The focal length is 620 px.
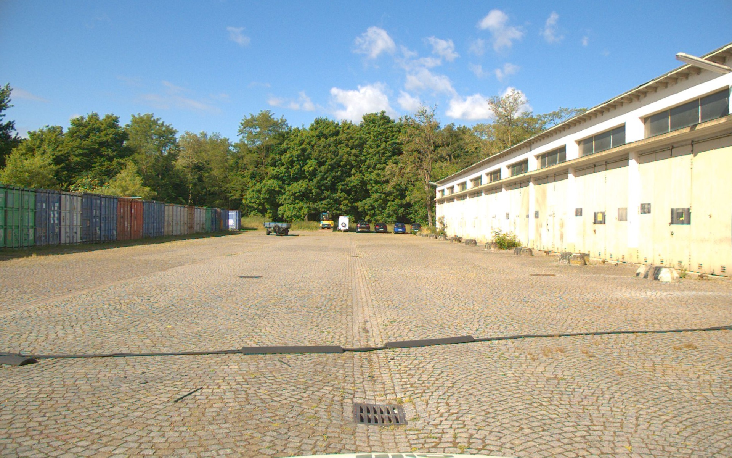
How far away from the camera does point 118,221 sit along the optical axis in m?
37.3

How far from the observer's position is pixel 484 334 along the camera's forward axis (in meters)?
8.58

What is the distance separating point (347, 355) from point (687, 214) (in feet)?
48.1

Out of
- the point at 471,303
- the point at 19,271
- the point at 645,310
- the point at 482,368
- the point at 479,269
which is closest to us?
the point at 482,368

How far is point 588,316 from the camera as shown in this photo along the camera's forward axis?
9717 millimetres

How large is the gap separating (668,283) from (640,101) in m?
8.57

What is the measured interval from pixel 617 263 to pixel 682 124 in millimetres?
4765

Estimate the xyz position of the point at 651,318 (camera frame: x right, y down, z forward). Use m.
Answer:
(4.24, 1.35, 9.35)

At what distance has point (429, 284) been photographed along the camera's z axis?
49.9 ft

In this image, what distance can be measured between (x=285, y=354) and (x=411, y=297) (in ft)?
18.9

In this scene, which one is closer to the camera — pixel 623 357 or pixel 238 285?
pixel 623 357

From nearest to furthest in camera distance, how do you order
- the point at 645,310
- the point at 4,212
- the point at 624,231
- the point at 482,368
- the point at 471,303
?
the point at 482,368
the point at 645,310
the point at 471,303
the point at 624,231
the point at 4,212

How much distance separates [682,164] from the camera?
60.6ft

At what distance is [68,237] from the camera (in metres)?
30.5

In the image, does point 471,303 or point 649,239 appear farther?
point 649,239

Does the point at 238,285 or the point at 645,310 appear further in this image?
the point at 238,285

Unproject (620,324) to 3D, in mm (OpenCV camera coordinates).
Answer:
(3637, 1376, 9004)

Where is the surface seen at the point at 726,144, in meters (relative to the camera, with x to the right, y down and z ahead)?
(9.42, -2.03, 16.34)

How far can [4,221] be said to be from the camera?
80.7ft

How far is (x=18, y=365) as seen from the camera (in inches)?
250

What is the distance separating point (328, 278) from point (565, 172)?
52.1ft

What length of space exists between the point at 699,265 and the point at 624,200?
16.9 ft

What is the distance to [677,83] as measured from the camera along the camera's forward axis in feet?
60.5
